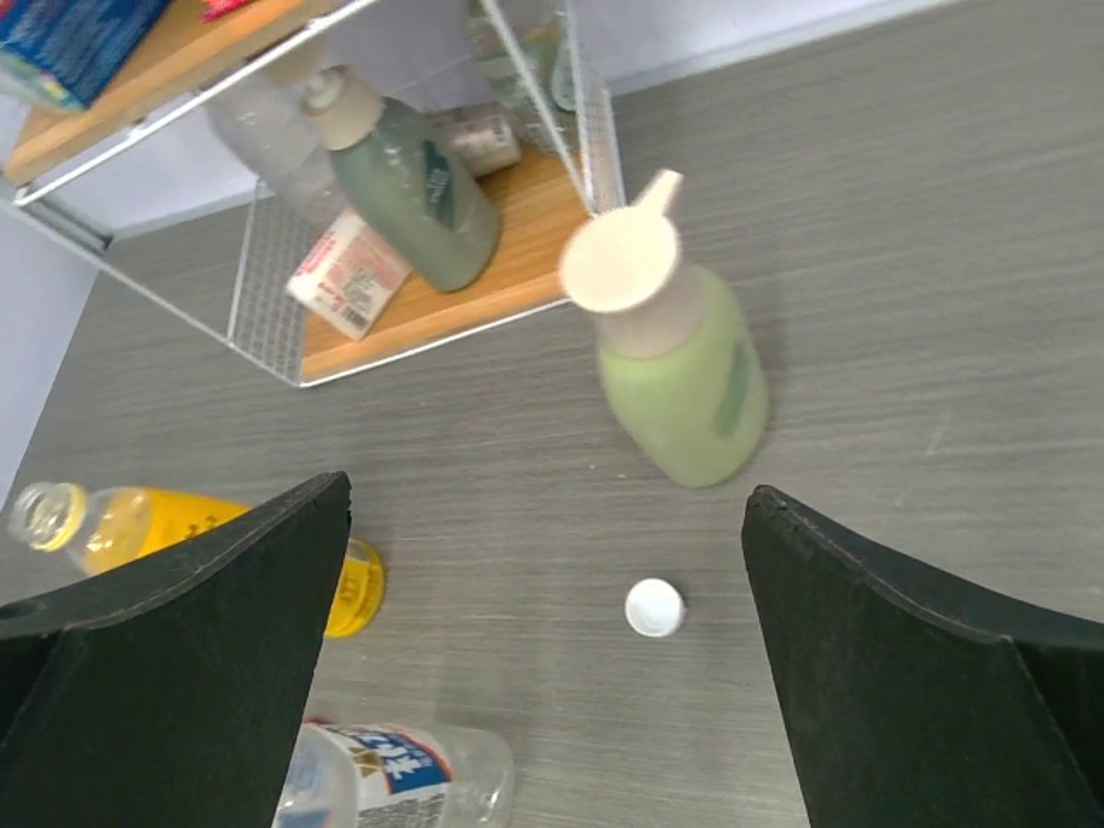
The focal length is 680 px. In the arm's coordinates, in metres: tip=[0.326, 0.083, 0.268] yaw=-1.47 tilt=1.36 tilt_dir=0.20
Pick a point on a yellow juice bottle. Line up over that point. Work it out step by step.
Yellow juice bottle: pixel (112, 526)
Where the gripper would land: (755, 642)
Offset right in the picture ≈ -0.254 m
Offset up in the picture ≈ 0.041 m
Picture right, in the arm's axes = (cos(yaw), sin(yaw)) = (cos(-1.47), sin(-1.47)) = (0.101, -0.995)
Picture up, in the arm's axes = (-sin(yaw), cos(yaw)) = (0.995, 0.101)
Move = offset right * picture right + offset up * picture up = -0.254 * (0.101, -0.995) + 0.041 * (0.995, 0.101) = (0.015, 0.257) m
Target = tip + move = (0.326, 0.083) + (0.015, 0.257) = (0.341, 0.340) m
Distance to move = sqrt(0.015^2 + 0.257^2) = 0.257 m
Lined up to begin with (within 0.02 m)? 0.257 >= 0.02, so no
